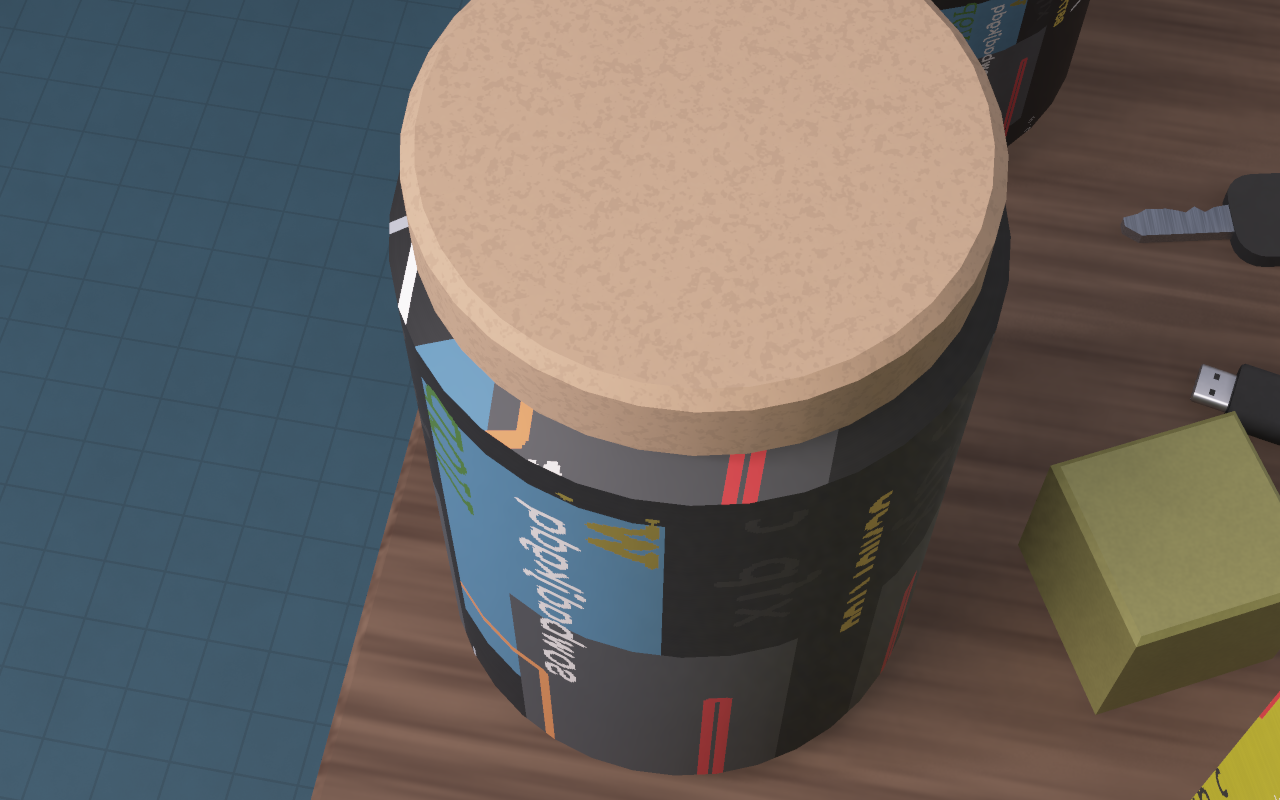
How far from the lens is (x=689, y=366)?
0.23 metres

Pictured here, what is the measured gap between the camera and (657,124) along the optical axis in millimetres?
246

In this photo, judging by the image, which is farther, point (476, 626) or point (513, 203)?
point (476, 626)

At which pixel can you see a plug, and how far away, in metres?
[1243, 397], 0.370 metres

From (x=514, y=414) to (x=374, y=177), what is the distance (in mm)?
925

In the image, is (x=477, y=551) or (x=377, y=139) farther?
(x=377, y=139)

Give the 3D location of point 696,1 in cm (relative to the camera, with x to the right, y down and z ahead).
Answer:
(0.7, -5.1, 25.5)

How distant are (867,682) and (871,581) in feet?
0.18

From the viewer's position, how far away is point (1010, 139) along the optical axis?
39.6 cm

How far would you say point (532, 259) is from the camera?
9.30 inches

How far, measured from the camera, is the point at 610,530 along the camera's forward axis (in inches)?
9.97

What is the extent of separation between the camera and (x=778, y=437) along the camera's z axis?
0.24 metres

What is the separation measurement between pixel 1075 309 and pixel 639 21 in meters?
0.16

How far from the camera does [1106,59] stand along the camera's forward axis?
41.6cm

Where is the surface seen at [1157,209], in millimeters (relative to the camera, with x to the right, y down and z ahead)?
(103, -38, 394)

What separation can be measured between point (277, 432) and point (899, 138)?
2.814 ft

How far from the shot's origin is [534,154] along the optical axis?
0.24m

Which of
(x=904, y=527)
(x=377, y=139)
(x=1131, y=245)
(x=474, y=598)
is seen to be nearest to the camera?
(x=904, y=527)
